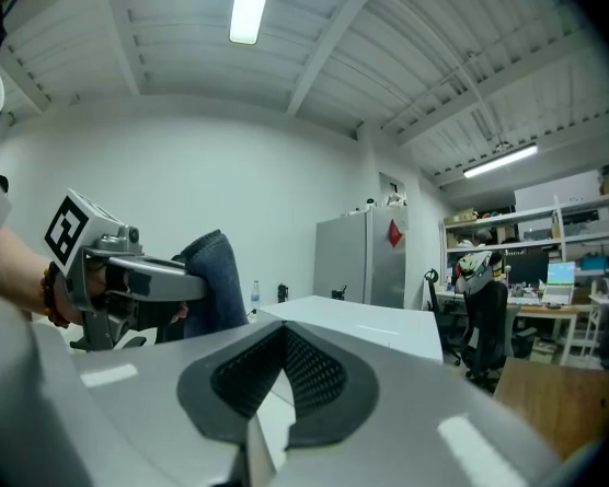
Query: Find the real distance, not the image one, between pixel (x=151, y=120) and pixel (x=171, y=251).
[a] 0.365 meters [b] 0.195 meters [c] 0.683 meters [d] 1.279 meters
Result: [d] 1.279 meters
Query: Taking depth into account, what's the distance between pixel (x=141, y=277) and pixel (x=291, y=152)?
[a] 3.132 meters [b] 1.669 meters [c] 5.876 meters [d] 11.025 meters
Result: [b] 1.669 meters
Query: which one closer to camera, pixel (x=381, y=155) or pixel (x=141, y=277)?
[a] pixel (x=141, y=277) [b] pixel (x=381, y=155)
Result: [a] pixel (x=141, y=277)
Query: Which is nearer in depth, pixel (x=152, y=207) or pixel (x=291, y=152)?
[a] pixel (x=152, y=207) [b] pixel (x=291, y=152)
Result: [a] pixel (x=152, y=207)
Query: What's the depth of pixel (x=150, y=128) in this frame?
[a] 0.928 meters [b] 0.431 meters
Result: [a] 0.928 meters
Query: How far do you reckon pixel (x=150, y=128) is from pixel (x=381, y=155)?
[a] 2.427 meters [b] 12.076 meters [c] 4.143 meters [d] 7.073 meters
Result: [a] 2.427 meters
